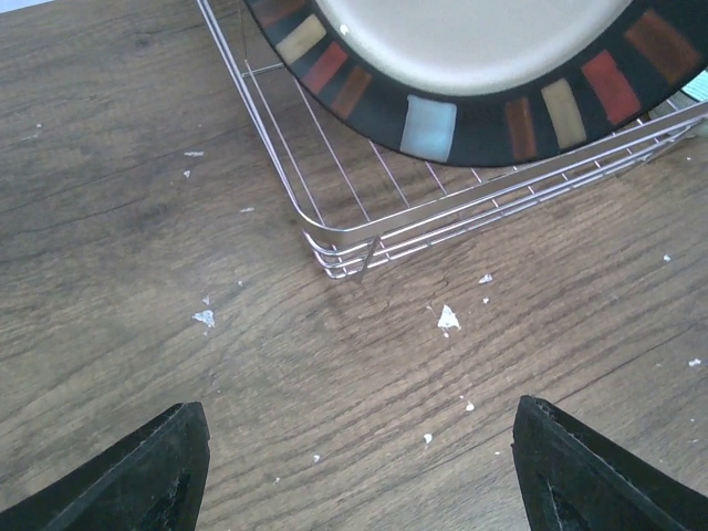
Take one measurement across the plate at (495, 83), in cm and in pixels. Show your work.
Actual size ≈ 17.2 cm
Edges: (301, 83), (685, 83)
Size in pixels = 685 − 301 = 384 px
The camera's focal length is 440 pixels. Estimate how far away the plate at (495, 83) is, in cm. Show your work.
Depth = focal length × actual size ÷ size in pixels = 440 × 17.2 ÷ 384 = 19.7 cm
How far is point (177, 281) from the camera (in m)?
0.299
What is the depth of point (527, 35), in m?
0.179
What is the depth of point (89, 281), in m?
0.297
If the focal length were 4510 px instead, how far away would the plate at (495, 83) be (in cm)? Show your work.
Depth = focal length × actual size ÷ size in pixels = 4510 × 17.2 ÷ 384 = 202.0 cm
